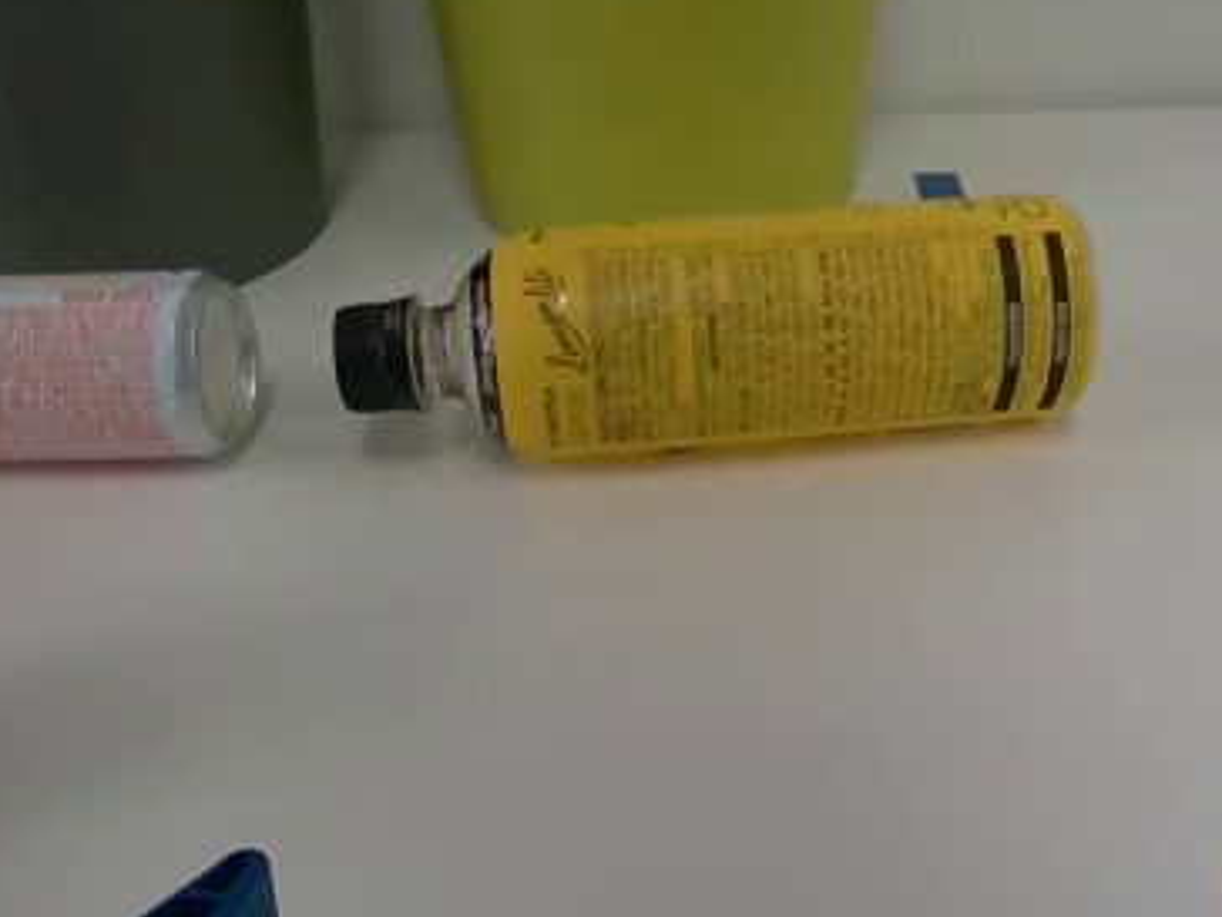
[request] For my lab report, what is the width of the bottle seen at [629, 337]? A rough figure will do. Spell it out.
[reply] six centimetres
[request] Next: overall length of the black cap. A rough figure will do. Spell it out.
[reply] three centimetres
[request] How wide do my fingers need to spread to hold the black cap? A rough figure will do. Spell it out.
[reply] two centimetres
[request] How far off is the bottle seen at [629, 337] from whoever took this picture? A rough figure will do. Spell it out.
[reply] thirty-four centimetres
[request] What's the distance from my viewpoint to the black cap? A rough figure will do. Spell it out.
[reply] thirty-five centimetres
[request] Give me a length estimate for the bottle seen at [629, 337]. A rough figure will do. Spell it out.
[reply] twenty centimetres
